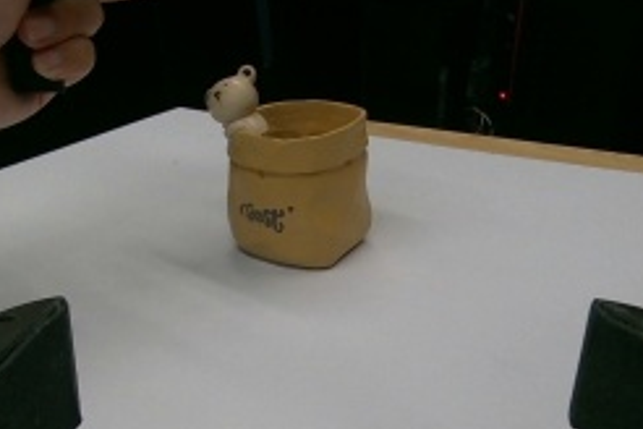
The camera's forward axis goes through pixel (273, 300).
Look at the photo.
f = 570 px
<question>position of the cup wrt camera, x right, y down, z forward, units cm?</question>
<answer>(1.5, -6.0, 29.6)</answer>
